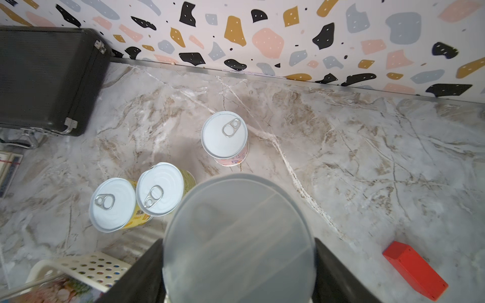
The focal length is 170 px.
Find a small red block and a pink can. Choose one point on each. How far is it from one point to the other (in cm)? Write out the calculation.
Small red block: pixel (415, 269), depth ≈ 22.9 cm
Pink can: pixel (224, 128), depth ≈ 27.4 cm
Difference in the image plane ≈ 31.7 cm
Depth difference = 27.4 - 22.9 = 4.5 cm
Total distance = √(difference in the image plane² + depth difference²) = √(31.7² + 4.5²) = 32.0 cm
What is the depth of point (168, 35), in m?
0.341
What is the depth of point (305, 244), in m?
0.078
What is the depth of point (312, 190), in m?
0.294
